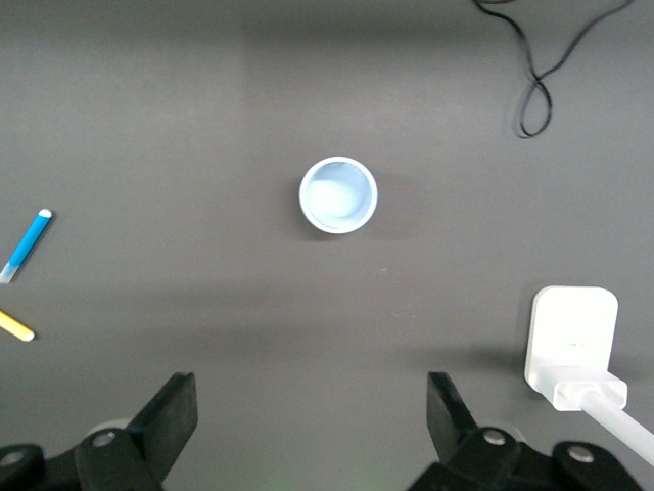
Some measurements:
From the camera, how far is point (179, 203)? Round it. around 57 centimeters
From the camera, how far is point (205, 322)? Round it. around 60 centimeters
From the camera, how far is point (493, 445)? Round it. around 10 centimeters
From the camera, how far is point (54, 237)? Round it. around 58 centimeters
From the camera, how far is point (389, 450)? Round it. around 65 centimeters
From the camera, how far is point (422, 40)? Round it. around 53 centimeters
